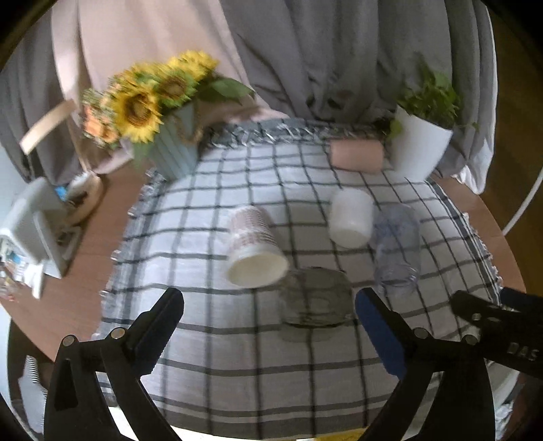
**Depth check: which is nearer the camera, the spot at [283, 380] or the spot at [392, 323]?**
spot at [392, 323]

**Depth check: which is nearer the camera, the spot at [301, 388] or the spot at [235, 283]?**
spot at [301, 388]

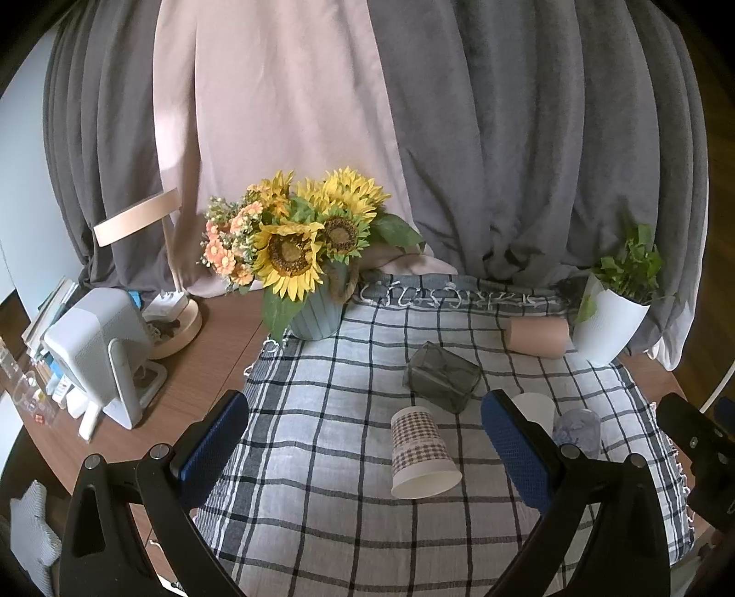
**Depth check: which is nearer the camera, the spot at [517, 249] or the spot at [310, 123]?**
spot at [310, 123]

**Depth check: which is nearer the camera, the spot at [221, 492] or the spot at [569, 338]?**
spot at [221, 492]

